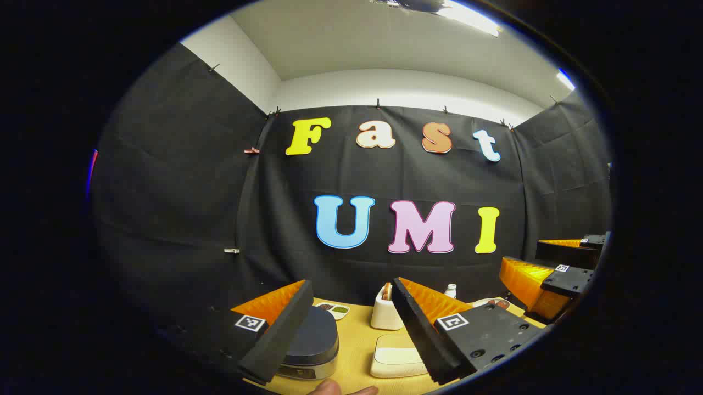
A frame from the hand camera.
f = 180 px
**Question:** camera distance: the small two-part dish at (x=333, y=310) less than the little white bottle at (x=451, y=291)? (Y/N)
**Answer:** N

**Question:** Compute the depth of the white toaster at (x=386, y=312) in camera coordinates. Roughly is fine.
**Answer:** ~0.50 m

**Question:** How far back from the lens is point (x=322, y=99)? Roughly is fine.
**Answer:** ~1.32 m

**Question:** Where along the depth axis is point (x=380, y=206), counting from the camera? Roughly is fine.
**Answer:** ~0.89 m

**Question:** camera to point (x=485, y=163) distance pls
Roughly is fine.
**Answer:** ~0.84 m

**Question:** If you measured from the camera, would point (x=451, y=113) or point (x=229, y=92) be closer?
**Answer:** point (x=229, y=92)

